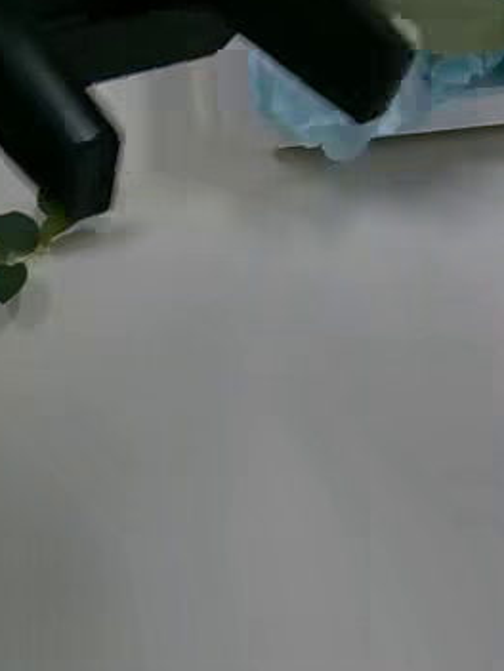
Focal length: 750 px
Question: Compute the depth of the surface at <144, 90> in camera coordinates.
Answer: 641 mm

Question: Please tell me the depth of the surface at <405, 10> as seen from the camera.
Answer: 476 mm

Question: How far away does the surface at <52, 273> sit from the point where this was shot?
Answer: 493 mm

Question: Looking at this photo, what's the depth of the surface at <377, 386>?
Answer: 413 mm

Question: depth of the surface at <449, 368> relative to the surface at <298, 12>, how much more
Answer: 206 mm

